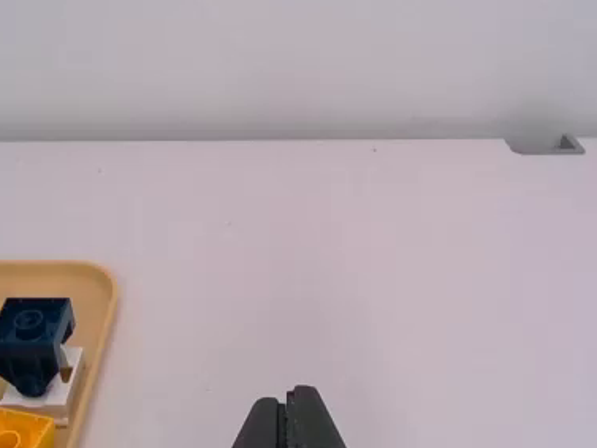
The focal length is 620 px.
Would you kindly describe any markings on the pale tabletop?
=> A few tiny dark specks
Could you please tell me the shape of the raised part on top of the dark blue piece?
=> It is a round stud.
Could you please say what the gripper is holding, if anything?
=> Nothing, as far as can be seen
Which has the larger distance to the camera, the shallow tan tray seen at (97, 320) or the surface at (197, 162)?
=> the surface at (197, 162)
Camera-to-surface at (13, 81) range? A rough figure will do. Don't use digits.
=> fifty-five centimetres
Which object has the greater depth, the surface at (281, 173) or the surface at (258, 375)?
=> the surface at (281, 173)
